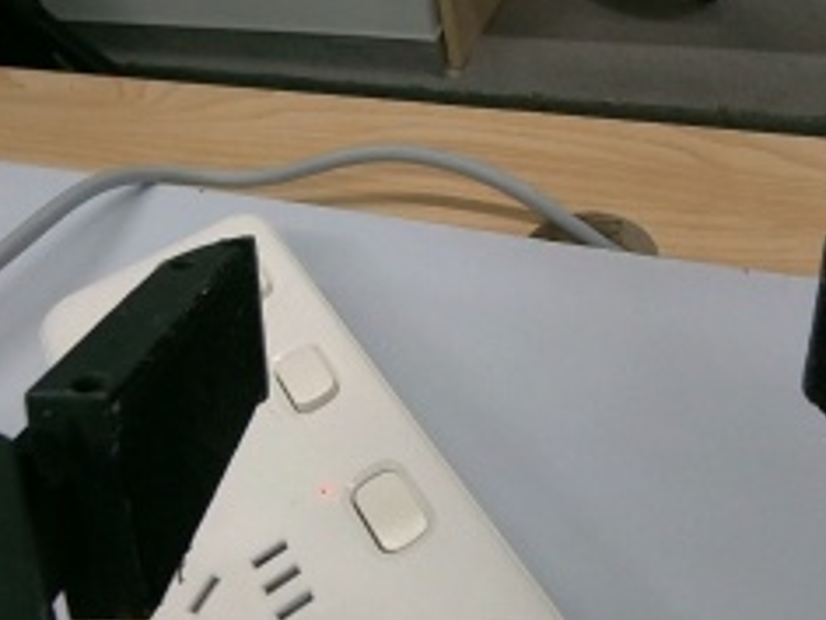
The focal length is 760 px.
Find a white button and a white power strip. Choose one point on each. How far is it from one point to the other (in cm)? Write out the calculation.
White button: at (386, 502), depth ≈ 16.0 cm
White power strip: at (351, 555), depth ≈ 15.3 cm
Offset in the image plane ≈ 1.0 cm
Depth offset = 16.0 − 15.3 = 0.7 cm
Distance = √(offset in the image plane² + depth offset²) = √(1.0² + 0.7²) = 1.2 cm
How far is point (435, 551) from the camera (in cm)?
15.1
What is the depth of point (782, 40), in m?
1.492
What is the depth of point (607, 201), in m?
0.297
